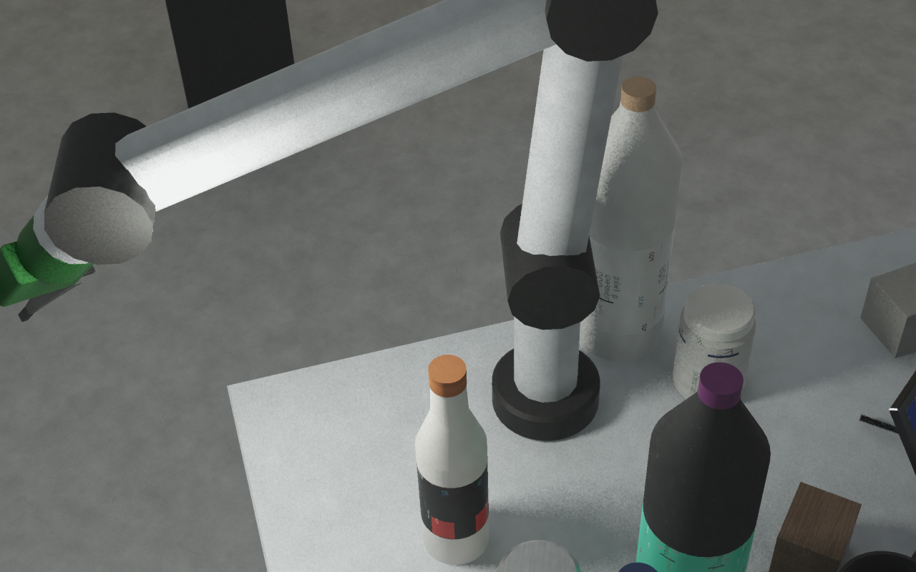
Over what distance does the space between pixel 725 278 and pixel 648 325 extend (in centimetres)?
15.1

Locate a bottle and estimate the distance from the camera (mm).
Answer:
(452,468), 1114 mm

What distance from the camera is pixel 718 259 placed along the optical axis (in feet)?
8.739

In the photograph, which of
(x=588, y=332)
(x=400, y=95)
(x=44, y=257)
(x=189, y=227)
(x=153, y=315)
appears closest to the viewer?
(x=400, y=95)

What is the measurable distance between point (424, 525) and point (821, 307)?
0.500 m

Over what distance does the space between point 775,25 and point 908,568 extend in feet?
7.520

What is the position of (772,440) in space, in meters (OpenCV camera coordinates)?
(0.300, 0.147, 1.301)

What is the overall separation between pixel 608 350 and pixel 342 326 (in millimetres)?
1256

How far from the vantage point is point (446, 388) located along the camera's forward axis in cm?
106.4

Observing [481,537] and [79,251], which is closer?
[79,251]

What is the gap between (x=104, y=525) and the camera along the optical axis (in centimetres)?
226.8

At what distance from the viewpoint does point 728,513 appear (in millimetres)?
993

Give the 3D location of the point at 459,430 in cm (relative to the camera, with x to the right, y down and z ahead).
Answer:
(0.1, 11.6, 110.0)

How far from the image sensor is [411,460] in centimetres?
129.7

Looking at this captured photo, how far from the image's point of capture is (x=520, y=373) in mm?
1287

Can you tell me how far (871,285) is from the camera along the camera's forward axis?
4.491ft

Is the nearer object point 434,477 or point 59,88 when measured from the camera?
point 434,477

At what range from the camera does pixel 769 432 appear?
1308 millimetres
